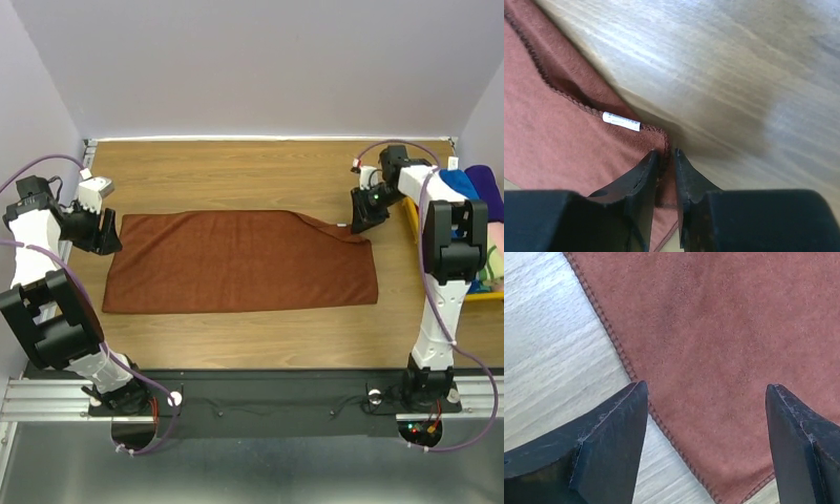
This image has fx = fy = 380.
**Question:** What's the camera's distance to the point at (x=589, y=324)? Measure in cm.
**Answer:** Around 25.9 cm.

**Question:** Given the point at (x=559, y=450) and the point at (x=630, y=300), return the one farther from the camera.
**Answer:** That's the point at (x=630, y=300).

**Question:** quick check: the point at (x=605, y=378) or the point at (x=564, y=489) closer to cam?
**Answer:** The point at (x=564, y=489) sits closer.

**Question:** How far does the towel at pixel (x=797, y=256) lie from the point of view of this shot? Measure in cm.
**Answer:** About 25.2 cm from the camera.

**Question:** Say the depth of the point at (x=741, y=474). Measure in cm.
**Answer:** 29.4 cm.

